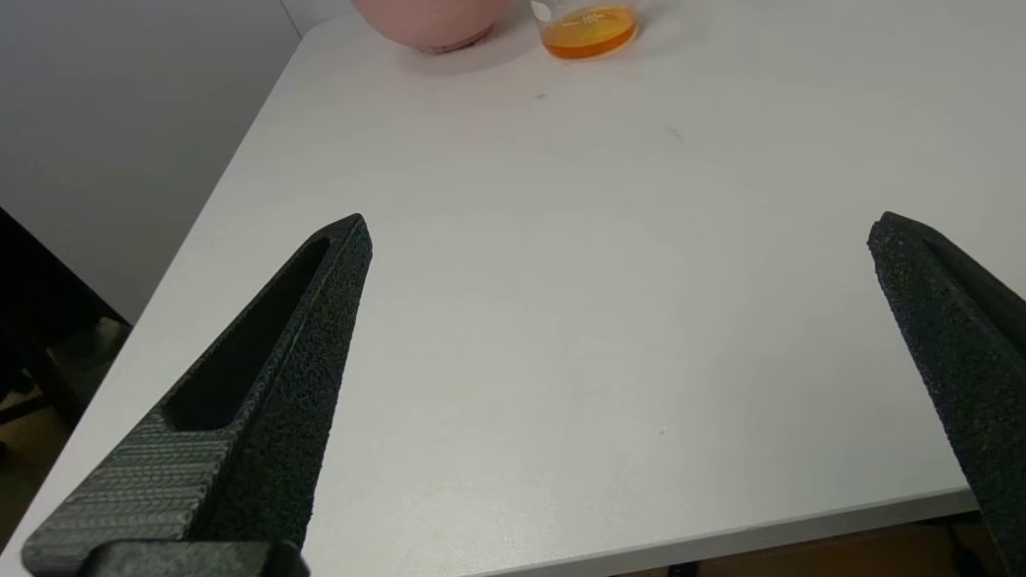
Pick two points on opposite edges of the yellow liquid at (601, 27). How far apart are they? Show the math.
True size ~ 6.9 cm
Opposite edges: (544, 45), (636, 18)
Size in pixels = sqrt((636 - 544)**2 + (45 - 18)**2) = 96 px
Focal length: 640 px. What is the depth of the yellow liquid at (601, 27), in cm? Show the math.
Distance from the camera = focal length * true size / size in pixels = 640 * 6.9 / 96 = 46.0 cm
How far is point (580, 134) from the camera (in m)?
0.392
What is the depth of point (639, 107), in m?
0.397
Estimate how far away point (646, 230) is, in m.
0.320
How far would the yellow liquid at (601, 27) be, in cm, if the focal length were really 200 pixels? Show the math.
Distance from the camera = focal length * true size / size in pixels = 200 * 6.9 / 96 = 14.4 cm
